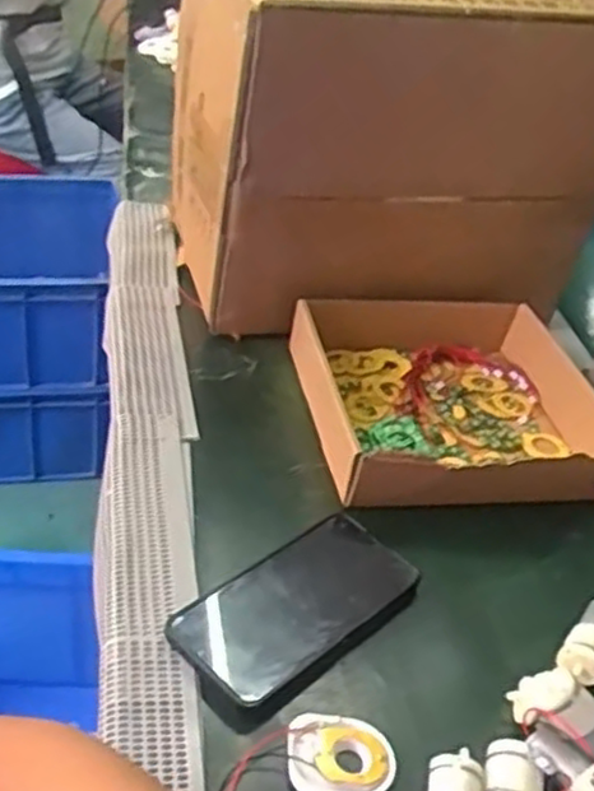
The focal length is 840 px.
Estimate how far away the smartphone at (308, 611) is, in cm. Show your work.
Opposite edges: (199, 675), (378, 540)
Actual size parallel to the image plane ≈ 14.1 cm
Apparent size = √((378 − 199)² + (675 − 540)²) = 224 px
Distance from the camera = focal length × actual size ÷ apparent size = 840 × 14.1 ÷ 224 = 52.9 cm
